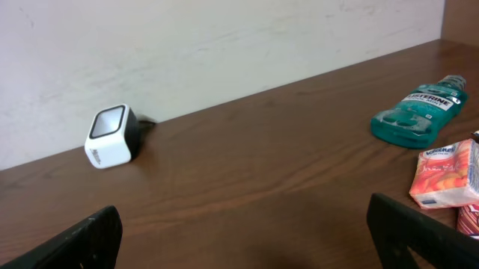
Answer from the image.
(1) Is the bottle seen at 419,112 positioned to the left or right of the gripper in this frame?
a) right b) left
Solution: a
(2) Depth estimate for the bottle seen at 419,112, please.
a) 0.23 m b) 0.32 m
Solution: b
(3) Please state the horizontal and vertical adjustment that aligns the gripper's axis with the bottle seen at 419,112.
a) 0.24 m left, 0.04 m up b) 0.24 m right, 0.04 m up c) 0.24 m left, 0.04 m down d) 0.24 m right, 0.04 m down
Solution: d
